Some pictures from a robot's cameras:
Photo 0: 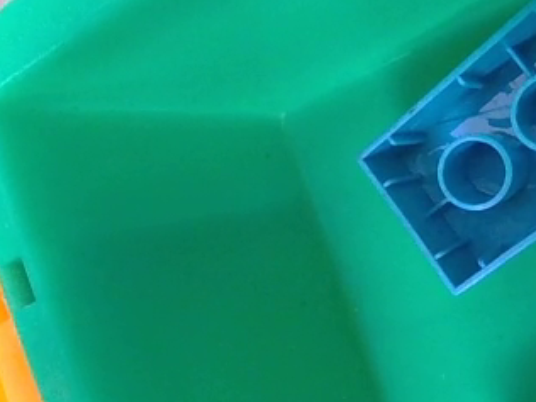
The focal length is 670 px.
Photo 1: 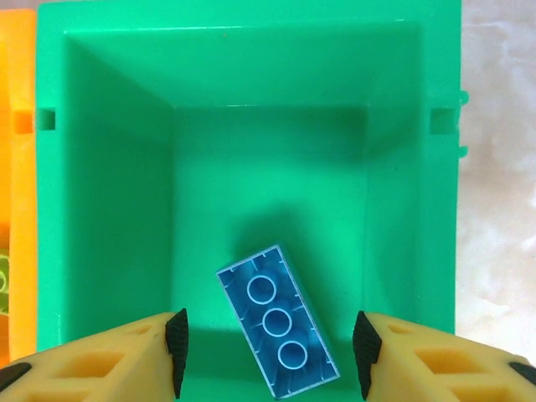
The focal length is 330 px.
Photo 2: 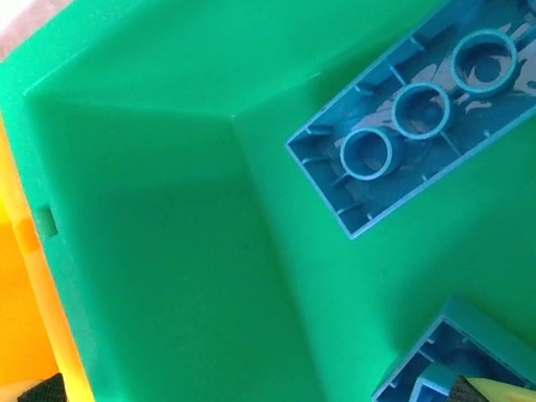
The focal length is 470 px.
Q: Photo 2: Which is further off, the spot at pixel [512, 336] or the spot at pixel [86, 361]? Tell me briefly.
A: Looks like the spot at pixel [512, 336].
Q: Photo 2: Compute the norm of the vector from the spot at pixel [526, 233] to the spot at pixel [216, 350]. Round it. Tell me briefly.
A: Just about 3 inches.
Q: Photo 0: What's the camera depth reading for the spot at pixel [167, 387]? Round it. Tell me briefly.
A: 4 inches from the camera.
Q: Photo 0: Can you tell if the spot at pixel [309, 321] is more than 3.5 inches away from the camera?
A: yes
